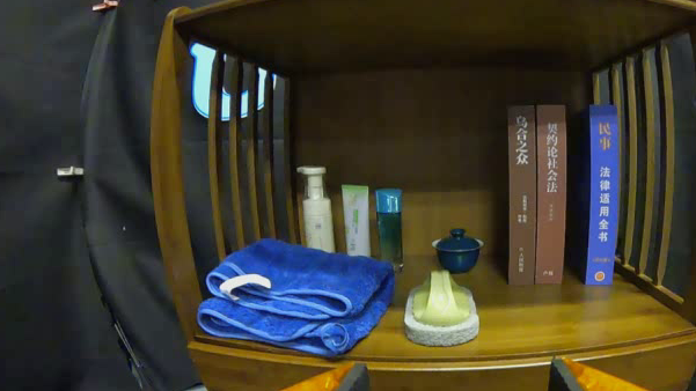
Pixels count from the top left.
How far from the camera would you say the spot at x=300, y=307 is (m)? Answer: 0.348 meters or so.
Of the spot at x=247, y=42 and the spot at x=283, y=103, which lies nearer to the camera? Answer: I'd say the spot at x=247, y=42.
How far away does the spot at x=400, y=118 sit from the point where this was shot (m)? Answer: Looks like 0.628 meters.
Work out whether the spot at x=366, y=41 or the spot at x=667, y=340 is the more distant one. Answer: The spot at x=366, y=41, I'd say.
please estimate depth for the spot at x=571, y=373
(in m) Answer: I'd say 0.105 meters.
How far do you reckon the spot at x=300, y=307 is from the spot at x=571, y=373 (m)? Answer: I'd say 0.277 meters.
